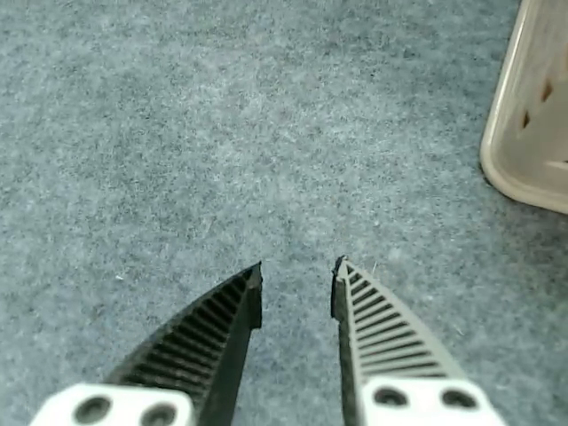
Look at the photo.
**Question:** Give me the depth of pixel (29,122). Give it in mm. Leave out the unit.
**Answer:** 192

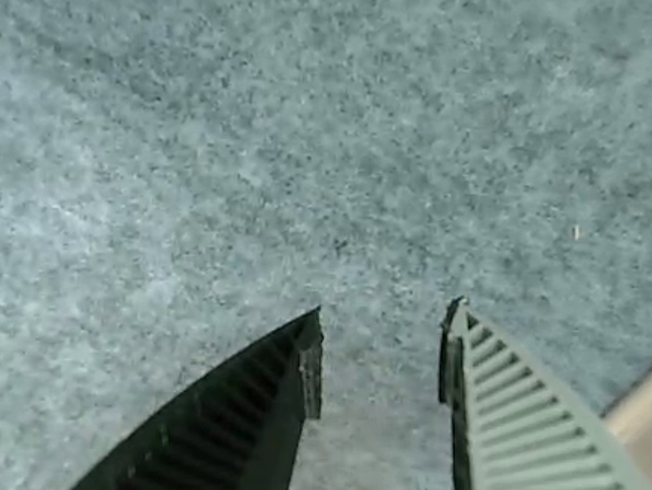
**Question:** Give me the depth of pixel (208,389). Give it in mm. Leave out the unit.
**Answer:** 105

